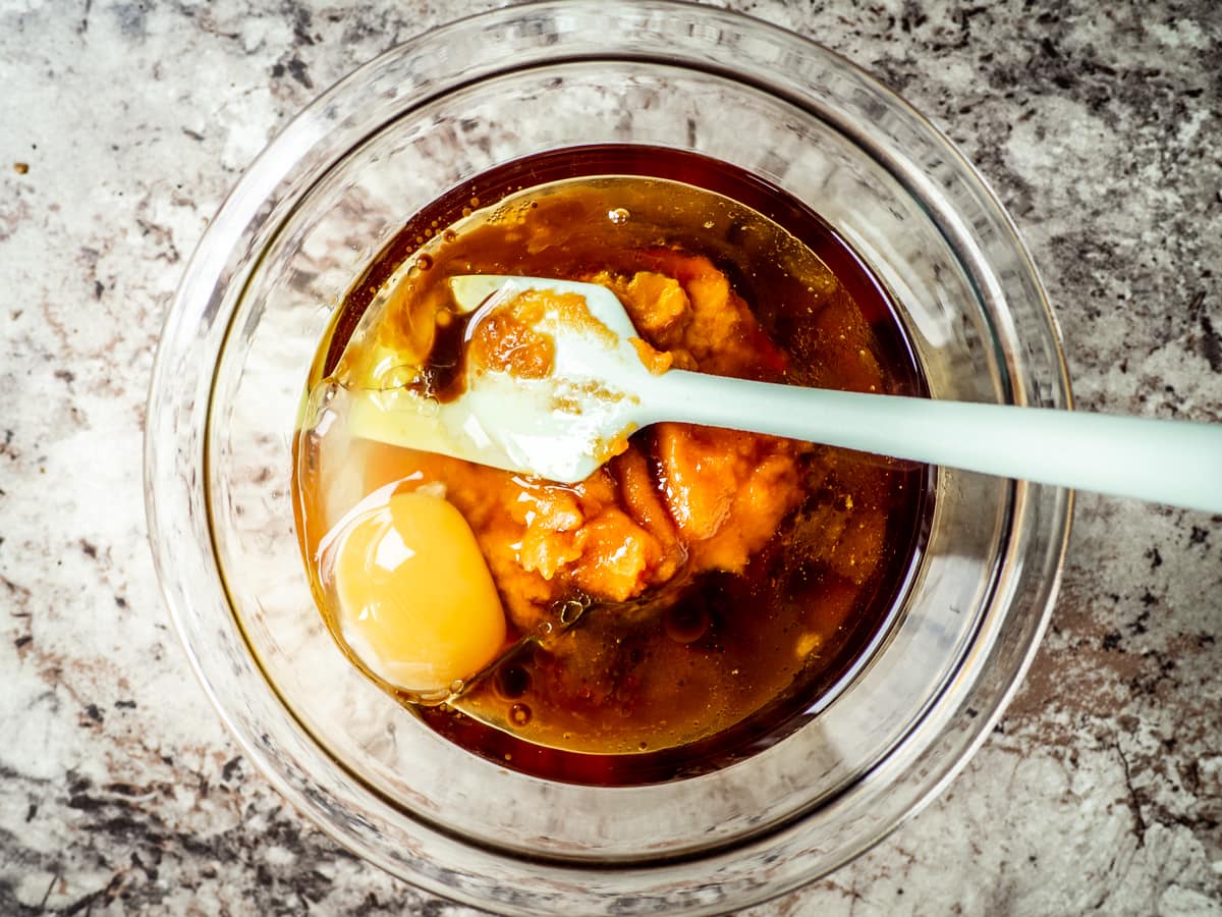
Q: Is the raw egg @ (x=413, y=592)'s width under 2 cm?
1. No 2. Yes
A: 1.
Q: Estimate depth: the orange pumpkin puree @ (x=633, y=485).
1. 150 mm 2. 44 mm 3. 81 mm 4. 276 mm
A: 4.
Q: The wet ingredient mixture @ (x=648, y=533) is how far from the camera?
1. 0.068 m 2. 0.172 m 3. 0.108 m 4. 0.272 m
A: 4.
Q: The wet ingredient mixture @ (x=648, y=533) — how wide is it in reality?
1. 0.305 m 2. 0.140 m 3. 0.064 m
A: 2.
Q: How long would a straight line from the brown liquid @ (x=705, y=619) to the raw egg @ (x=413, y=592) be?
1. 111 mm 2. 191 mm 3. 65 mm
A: 3.
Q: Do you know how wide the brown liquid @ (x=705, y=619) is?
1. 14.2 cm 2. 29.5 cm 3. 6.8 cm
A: 1.
